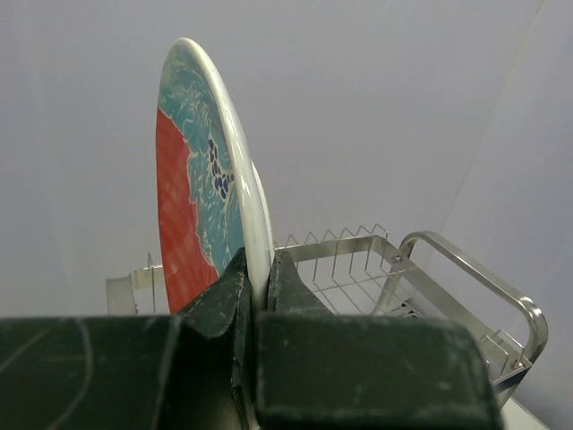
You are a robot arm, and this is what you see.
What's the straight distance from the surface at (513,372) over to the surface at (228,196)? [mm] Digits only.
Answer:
352
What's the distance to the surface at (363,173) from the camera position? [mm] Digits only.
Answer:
646
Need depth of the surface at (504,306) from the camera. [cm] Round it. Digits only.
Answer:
79
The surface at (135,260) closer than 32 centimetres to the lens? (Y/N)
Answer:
N
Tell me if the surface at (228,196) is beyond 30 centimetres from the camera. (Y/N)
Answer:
N
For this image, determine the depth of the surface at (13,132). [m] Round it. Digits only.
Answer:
0.36
